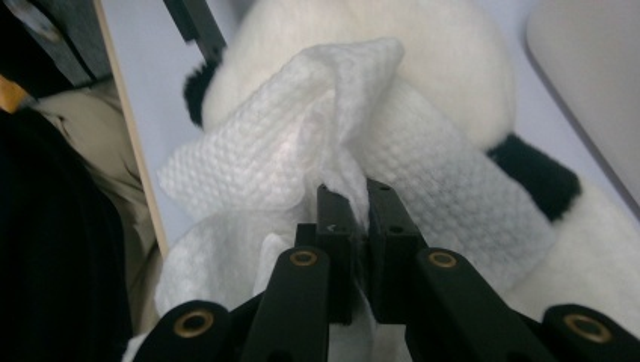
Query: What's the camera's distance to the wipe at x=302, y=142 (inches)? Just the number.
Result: 5
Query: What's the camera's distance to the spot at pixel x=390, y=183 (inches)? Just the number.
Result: 5
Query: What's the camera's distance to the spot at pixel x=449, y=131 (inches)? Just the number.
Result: 5
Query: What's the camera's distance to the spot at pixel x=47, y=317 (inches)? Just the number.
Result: 10
